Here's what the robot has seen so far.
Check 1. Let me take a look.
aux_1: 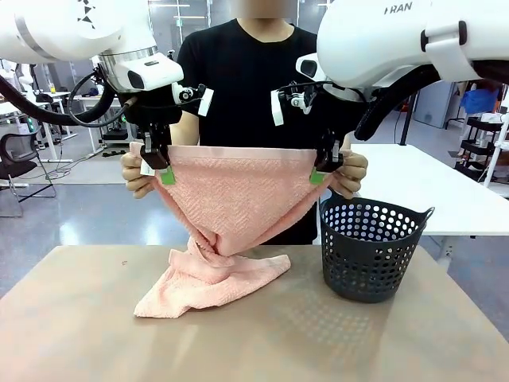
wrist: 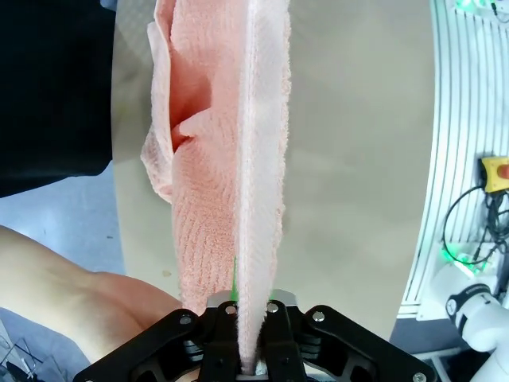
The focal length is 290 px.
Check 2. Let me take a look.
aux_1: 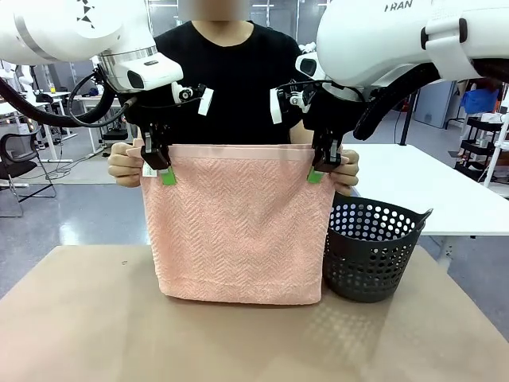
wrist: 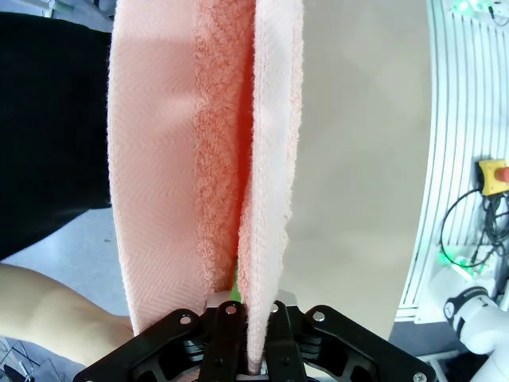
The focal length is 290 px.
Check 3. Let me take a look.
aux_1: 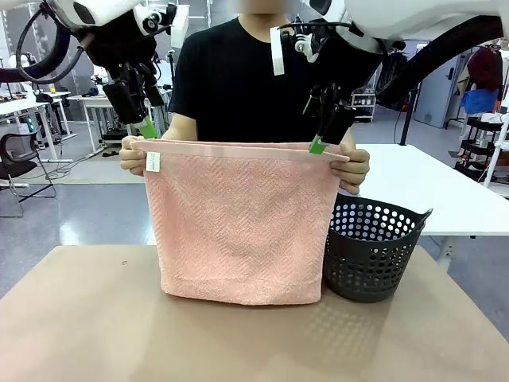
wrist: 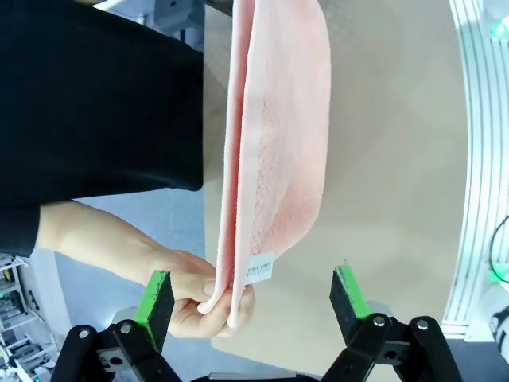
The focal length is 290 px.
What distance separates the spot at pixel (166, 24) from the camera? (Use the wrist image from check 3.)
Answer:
125.3 centimeters.
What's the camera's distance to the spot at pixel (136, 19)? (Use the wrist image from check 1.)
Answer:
44.7 centimeters.
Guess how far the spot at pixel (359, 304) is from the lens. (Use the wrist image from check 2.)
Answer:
53.4 centimeters.
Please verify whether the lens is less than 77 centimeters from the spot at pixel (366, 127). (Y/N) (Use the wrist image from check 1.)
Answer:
Y.
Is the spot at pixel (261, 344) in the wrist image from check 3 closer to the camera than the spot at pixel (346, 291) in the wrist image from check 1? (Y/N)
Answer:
N.
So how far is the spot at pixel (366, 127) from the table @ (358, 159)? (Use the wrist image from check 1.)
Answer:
5.6 centimeters.
